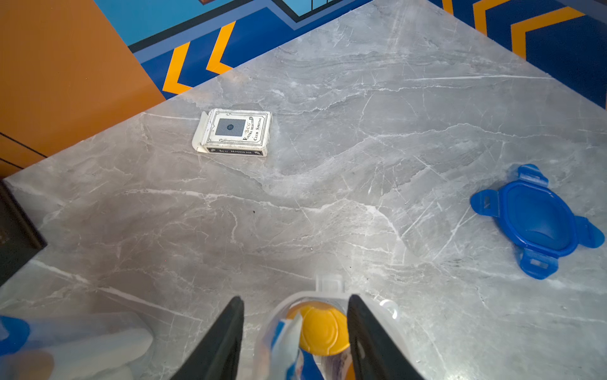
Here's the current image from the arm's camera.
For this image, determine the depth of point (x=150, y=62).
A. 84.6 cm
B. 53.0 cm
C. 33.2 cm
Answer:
C. 33.2 cm
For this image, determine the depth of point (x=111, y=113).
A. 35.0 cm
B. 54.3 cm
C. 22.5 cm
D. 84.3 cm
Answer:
A. 35.0 cm
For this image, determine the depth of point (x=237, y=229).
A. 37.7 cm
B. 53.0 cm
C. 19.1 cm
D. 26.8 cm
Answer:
D. 26.8 cm
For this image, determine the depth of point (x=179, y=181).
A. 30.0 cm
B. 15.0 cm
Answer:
A. 30.0 cm
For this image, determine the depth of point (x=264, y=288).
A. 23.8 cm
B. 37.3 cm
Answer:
A. 23.8 cm
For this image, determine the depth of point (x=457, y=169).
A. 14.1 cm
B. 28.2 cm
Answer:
B. 28.2 cm
